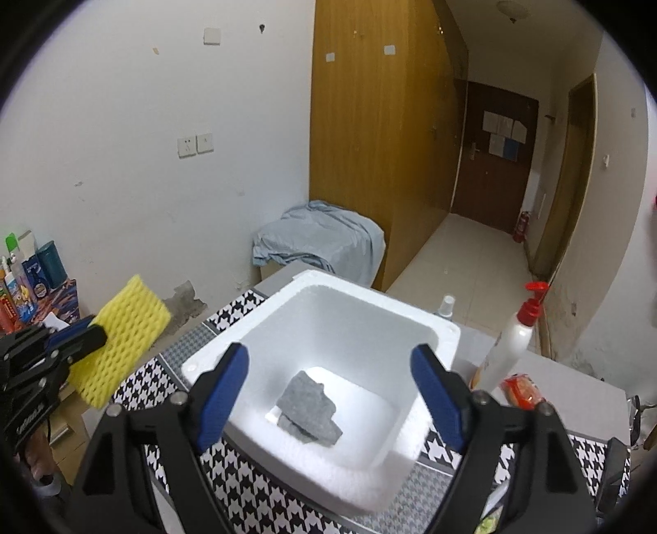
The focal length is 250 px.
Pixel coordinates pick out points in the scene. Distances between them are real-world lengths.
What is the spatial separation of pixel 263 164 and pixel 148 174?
2.012 feet

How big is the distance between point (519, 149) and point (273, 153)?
322.4cm

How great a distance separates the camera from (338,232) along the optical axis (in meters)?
1.289

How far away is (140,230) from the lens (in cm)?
78.0

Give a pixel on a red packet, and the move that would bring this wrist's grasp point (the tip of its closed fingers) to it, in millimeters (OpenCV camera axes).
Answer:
(522, 390), offset (299, 136, 147)

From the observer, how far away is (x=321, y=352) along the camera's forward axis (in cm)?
31.3

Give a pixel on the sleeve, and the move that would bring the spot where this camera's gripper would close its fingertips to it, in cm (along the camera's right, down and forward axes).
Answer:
(123, 340), offset (-14.7, 0.7, 0.1)

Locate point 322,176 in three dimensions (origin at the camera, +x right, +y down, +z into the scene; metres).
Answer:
(-0.039, -0.641, 1.469)

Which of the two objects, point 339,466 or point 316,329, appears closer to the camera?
point 339,466

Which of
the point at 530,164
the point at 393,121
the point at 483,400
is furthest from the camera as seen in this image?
the point at 530,164

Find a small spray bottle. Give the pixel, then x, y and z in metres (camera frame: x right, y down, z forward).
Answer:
(446, 306), at (0.152, 0.035, 0.302)

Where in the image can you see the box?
(410, 329)

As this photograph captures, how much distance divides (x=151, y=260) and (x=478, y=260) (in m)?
2.642

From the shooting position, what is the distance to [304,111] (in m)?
1.242

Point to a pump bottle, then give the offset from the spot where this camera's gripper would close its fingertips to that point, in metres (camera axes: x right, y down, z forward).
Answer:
(513, 340), offset (0.215, 0.035, 0.100)

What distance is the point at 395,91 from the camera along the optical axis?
0.962 m

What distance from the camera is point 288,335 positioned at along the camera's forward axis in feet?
0.834

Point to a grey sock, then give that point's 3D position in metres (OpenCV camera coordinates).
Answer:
[307, 407], at (-0.023, 0.136, 0.243)

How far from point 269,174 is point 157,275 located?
2.525 ft

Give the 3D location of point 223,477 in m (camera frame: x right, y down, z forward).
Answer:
(-0.124, 0.233, 0.207)

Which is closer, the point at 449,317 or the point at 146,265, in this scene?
the point at 449,317

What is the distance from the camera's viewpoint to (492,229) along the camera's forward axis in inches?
117.27

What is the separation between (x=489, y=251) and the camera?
94.63 inches
